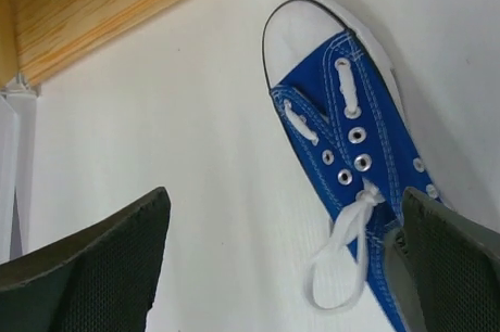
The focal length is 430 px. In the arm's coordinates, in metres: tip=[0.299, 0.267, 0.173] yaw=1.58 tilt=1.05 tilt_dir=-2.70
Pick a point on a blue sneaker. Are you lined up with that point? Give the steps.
Blue sneaker: at (330, 80)
Where the gripper would land if it went straight down: (392, 183)
Error right in the image: about -0.041 m
Error up in the image: about 0.060 m
Image right, in the arm's axes = (cos(yaw), sin(yaw)) = (cos(1.58), sin(1.58)) = (-0.009, 1.000)
Image up, in the arm's axes = (-sin(yaw), cos(yaw)) = (-1.000, -0.009)
Move = error right * image right + error up * image up = -0.041 * (-0.009, 1.000) + 0.060 * (-1.000, -0.009) = (-0.060, -0.042) m
Target = tip + move = (0.299, 0.267) + (-0.060, -0.042) = (0.239, 0.225) m
Distance to move = sqrt((-0.060)^2 + (-0.042)^2) = 0.073 m
Lined up (within 0.02 m)? 0.073 >= 0.02, so no
